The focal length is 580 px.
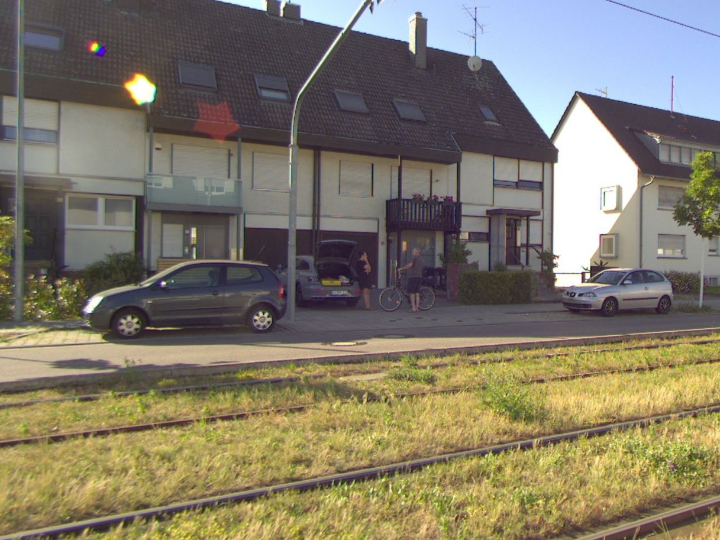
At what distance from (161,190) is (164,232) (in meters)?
1.76

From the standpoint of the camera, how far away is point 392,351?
29.3ft

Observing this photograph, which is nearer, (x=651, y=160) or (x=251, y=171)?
(x=251, y=171)

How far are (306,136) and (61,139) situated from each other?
775 cm

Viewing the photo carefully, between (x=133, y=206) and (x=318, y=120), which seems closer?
(x=133, y=206)

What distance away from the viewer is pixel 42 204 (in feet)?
65.9

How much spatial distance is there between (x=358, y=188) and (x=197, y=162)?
616 centimetres

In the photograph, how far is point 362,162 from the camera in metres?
24.1

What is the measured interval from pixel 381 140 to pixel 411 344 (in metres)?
15.1

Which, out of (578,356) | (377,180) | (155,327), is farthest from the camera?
(377,180)

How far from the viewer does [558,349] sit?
29.4 ft

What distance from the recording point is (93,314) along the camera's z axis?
11803 millimetres

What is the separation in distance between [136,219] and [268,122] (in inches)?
215

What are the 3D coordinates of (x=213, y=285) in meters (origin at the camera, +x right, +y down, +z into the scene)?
(-2.90, 0.29, 12.37)

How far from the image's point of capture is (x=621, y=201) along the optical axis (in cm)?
3074

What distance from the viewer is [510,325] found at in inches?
513

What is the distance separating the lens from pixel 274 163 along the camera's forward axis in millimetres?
22728

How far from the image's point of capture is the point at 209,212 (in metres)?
21.8

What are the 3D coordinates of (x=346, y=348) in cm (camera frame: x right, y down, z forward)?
(-17, 111, 879)

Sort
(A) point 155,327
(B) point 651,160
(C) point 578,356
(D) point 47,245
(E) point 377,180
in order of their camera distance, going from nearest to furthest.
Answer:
(C) point 578,356 < (A) point 155,327 < (D) point 47,245 < (E) point 377,180 < (B) point 651,160

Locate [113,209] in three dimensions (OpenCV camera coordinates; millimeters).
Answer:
(-8121, -1970, 20873)

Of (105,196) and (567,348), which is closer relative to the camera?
(567,348)

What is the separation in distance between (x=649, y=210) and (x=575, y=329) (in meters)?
22.2
